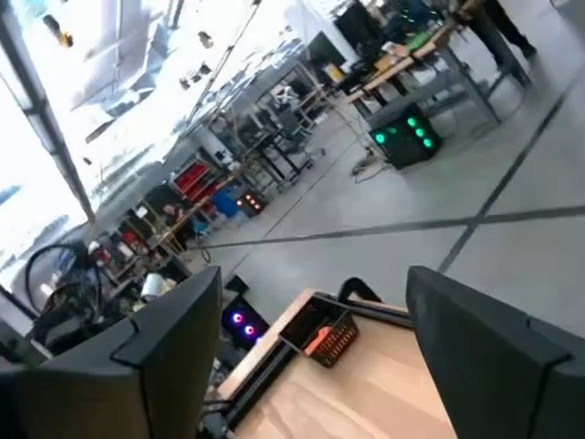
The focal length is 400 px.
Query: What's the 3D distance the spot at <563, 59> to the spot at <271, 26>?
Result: Around 3.25 m
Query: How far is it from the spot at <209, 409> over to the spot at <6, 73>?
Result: Around 2.31 m
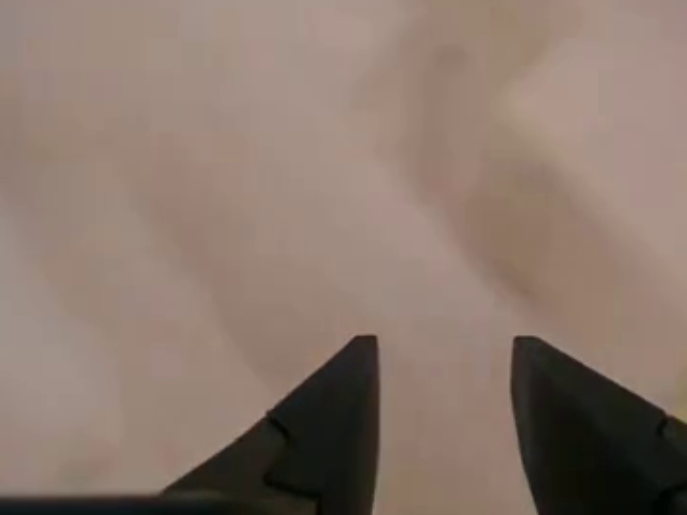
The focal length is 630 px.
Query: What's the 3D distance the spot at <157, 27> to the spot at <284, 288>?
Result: Around 0.13 m
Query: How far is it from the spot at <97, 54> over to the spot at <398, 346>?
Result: Around 0.18 m
